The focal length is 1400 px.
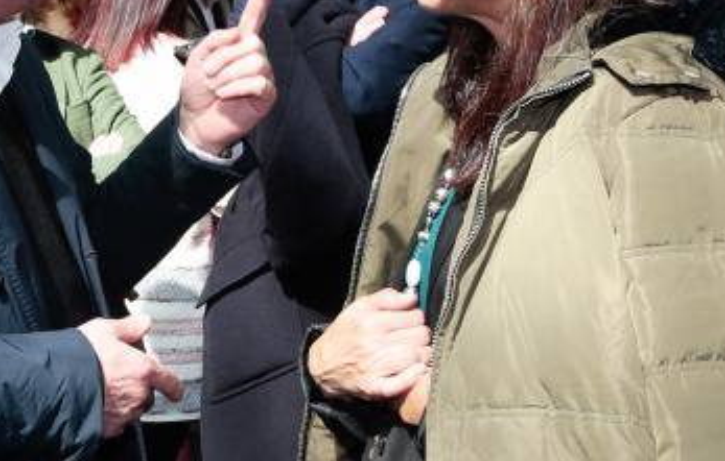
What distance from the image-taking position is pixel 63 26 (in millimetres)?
4142

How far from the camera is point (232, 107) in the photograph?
193 cm

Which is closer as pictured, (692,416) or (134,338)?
(692,416)

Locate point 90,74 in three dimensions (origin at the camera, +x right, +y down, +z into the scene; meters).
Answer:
(-0.69, -0.40, 3.52)

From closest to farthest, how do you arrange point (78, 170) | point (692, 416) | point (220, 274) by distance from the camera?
point (692, 416) < point (78, 170) < point (220, 274)

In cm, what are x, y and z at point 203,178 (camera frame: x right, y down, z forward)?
(-23, -7, 199)

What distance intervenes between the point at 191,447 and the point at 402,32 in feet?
8.55

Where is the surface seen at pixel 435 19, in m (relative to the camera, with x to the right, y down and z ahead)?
(0.13, -0.38, 2.54)

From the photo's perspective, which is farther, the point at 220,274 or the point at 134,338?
the point at 220,274

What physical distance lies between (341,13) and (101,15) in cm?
140

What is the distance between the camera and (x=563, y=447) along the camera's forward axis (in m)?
1.47

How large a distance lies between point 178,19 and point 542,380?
263 cm

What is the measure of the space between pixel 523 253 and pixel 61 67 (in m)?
2.21

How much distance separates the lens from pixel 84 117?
3.46 metres

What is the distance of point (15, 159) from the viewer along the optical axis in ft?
5.79

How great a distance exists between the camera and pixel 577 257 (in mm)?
1475

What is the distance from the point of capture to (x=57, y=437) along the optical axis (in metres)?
1.55

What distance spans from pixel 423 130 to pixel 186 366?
153 centimetres

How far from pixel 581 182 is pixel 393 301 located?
1.32ft

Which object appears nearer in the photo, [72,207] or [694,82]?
[694,82]

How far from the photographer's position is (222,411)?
2.41 m

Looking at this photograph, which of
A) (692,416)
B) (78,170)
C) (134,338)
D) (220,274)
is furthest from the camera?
(220,274)

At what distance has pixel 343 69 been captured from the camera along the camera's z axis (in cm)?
252
